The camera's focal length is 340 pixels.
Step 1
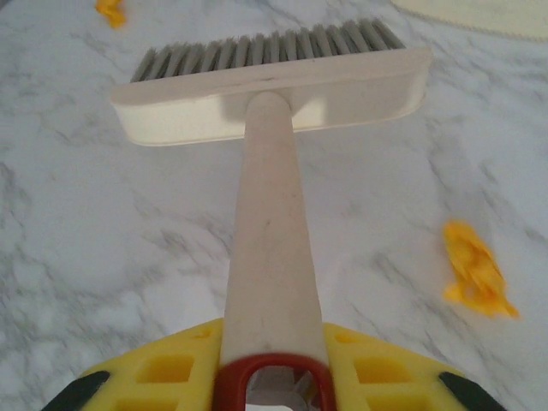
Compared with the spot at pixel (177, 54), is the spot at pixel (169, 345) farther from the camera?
No.
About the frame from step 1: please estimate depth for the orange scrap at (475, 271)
18.4 cm.
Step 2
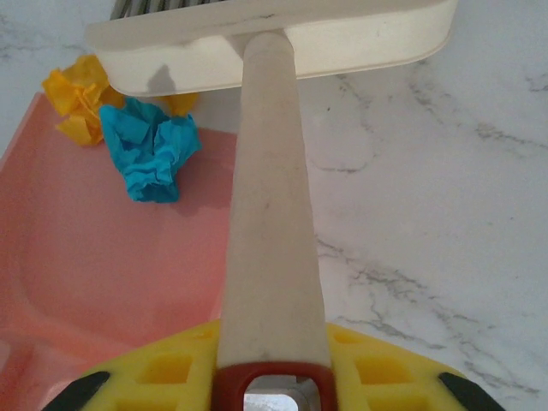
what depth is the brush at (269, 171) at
9.5 cm.
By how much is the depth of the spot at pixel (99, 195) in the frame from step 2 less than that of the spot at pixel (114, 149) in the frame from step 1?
10.8 cm.
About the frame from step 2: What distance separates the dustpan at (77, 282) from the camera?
18.9 cm.
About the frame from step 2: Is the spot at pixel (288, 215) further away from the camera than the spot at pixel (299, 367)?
Yes.
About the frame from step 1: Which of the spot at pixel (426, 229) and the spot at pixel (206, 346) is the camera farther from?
The spot at pixel (426, 229).
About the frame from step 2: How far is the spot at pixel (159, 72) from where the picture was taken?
14.8 cm.
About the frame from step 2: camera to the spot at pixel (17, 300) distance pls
19.6 cm.
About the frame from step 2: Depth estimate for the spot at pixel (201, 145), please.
17.2 cm.
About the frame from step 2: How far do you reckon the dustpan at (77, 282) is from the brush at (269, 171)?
15.4 cm.
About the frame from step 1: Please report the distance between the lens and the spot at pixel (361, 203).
23.9 cm.
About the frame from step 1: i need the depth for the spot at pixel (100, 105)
32.5 cm.
